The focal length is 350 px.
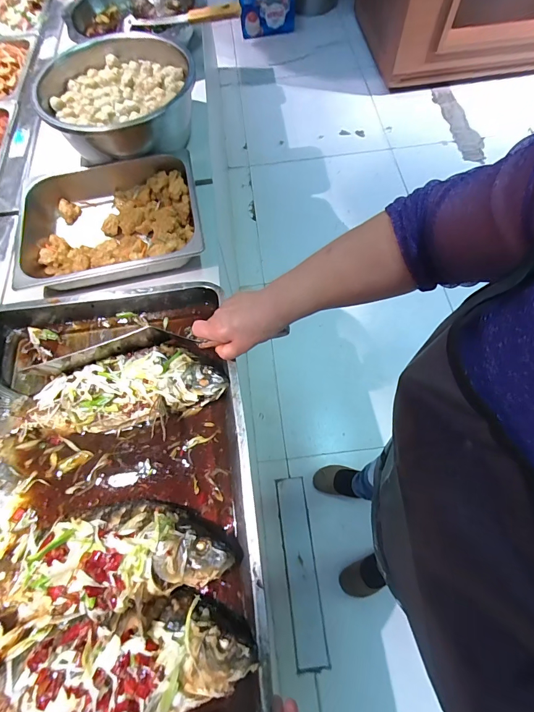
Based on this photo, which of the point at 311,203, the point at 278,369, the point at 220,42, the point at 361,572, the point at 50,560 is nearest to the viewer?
the point at 50,560

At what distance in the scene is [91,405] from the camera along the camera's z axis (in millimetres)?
502

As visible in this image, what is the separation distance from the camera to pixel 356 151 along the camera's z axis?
75.07 inches

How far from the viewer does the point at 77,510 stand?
1.563ft

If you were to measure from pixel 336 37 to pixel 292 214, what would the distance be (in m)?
1.197

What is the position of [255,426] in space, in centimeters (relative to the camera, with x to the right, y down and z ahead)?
(-4.3, 26.3, 130.7)

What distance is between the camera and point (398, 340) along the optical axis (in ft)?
4.555

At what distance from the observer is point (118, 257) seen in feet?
2.003

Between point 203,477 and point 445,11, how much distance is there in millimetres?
2482

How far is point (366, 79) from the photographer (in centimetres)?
204.8

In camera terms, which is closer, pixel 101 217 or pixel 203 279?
pixel 203 279

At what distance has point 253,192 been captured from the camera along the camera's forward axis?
5.902 feet

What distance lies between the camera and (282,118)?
6.641 feet

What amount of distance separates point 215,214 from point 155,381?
128.7 centimetres

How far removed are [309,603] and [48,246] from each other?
4.032ft

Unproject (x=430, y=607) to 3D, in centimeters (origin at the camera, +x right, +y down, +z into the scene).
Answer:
(9.4, 14.4, 20.1)

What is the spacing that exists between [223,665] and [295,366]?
1.108m

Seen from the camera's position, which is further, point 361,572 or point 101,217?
point 361,572

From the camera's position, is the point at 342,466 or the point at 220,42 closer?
the point at 342,466

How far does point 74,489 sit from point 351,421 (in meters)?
1.055

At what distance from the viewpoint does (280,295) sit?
1.425 ft

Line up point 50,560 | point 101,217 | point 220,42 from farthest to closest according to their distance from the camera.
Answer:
point 220,42 → point 101,217 → point 50,560

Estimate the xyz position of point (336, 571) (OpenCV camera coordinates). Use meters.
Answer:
(0.229, 0.710, 1.151)
